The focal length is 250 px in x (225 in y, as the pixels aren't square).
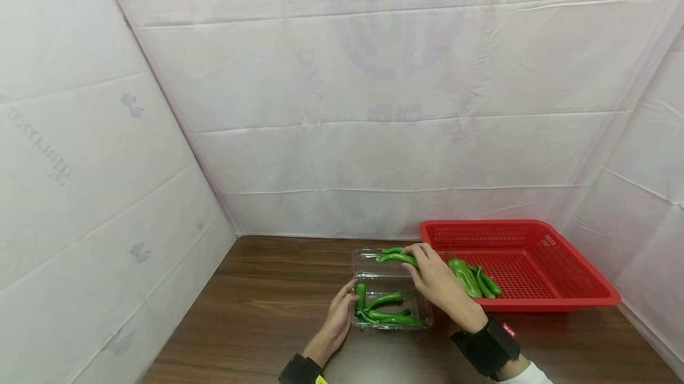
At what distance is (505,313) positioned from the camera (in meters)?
0.56

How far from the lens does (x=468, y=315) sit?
0.39 m

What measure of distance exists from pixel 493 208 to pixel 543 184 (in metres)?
0.13

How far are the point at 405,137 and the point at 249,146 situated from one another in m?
0.36

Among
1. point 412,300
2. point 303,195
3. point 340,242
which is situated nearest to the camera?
point 412,300

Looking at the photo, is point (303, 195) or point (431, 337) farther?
point (303, 195)

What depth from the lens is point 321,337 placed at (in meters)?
0.48

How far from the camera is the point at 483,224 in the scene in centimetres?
69.8

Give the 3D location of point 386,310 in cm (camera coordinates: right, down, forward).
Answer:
(8.2, 30.1, 57.1)

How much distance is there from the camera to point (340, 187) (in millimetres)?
657

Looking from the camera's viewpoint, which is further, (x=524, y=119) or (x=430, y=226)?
(x=430, y=226)

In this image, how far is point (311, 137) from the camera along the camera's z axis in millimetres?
572

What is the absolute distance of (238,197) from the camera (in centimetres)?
71.5

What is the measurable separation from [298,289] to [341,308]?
0.531 feet

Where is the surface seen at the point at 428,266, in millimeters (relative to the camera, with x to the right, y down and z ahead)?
(140, 148, 448)

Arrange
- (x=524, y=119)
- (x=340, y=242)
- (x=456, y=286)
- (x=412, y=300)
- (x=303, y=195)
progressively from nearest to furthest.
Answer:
(x=456, y=286)
(x=524, y=119)
(x=412, y=300)
(x=303, y=195)
(x=340, y=242)

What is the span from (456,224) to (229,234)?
2.210 ft

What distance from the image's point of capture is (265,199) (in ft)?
2.34

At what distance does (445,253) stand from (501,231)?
16.9cm

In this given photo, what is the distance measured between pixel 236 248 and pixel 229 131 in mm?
412

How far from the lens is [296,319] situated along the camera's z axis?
1.892ft

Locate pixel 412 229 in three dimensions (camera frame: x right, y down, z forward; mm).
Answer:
(185, 126, 737)
